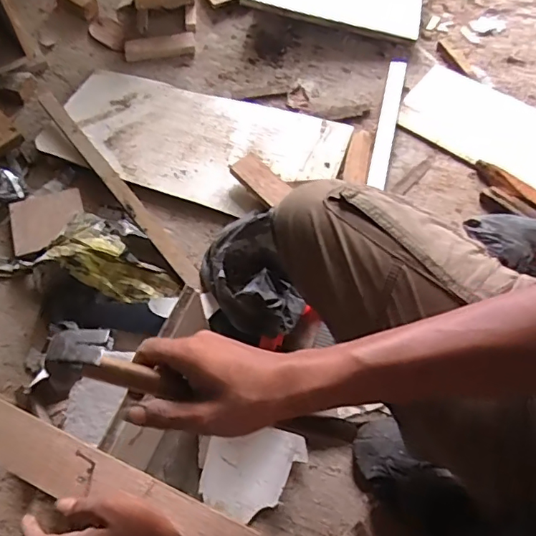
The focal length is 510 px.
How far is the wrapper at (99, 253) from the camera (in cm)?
81.9
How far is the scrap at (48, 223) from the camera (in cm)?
89.1
